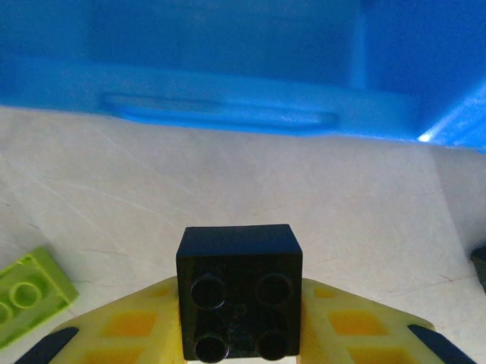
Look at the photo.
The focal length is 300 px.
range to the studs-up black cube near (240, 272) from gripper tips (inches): 0.8
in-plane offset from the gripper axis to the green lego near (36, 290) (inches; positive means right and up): [-3.8, -1.3]
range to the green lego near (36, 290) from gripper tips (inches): 4.2
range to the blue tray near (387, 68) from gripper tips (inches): 4.3
